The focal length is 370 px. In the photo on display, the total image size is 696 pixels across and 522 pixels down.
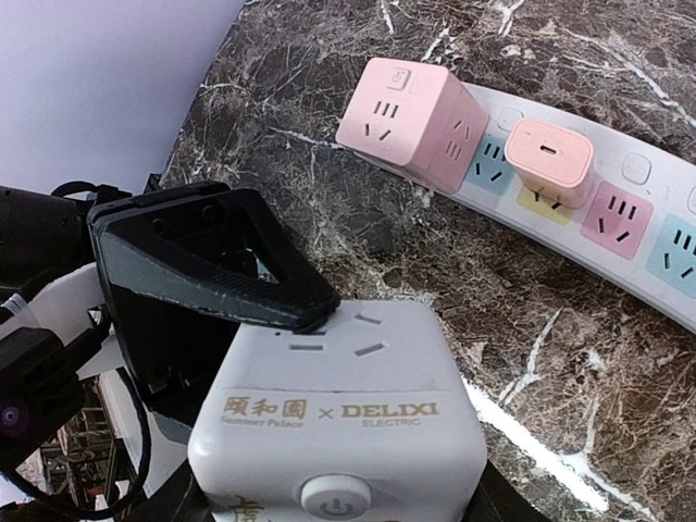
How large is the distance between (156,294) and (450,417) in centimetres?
8.9

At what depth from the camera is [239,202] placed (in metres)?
0.131

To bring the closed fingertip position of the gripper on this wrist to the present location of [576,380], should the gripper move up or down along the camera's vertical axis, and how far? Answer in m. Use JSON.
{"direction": "down", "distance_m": 0.020}

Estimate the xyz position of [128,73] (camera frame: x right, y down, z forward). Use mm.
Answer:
(-352, -317, 505)

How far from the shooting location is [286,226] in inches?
14.39

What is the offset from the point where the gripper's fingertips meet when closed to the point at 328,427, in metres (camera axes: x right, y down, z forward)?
(-0.002, -0.024, -0.034)

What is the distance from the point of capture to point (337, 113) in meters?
0.340

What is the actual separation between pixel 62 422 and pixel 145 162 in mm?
632

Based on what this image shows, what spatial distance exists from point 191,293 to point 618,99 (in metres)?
0.265

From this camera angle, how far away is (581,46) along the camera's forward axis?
0.642ft

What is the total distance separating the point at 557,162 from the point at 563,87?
110 millimetres

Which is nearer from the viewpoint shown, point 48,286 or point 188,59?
point 48,286

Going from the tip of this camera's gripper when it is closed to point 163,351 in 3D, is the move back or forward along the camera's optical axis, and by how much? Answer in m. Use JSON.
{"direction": "forward", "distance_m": 0.046}

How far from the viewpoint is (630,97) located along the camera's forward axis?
0.175m

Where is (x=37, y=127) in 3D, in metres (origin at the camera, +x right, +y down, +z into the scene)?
(-0.495, -0.221, 0.448)

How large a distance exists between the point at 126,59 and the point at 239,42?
20.1 cm

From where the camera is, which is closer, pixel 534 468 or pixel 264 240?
pixel 264 240

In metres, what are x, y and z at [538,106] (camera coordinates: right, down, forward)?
(0.122, -0.095, 0.191)

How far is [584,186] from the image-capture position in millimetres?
148

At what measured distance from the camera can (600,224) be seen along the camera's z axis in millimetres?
165

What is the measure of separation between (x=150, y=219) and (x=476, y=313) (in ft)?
0.668

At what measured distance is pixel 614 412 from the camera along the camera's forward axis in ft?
0.550

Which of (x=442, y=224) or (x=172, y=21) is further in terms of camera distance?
(x=172, y=21)

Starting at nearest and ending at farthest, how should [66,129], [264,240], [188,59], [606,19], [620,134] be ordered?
[264,240] < [620,134] < [606,19] < [66,129] < [188,59]

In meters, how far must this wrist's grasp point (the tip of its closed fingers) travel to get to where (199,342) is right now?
0.085

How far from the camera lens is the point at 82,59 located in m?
0.440

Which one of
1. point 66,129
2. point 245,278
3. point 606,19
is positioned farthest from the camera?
point 66,129
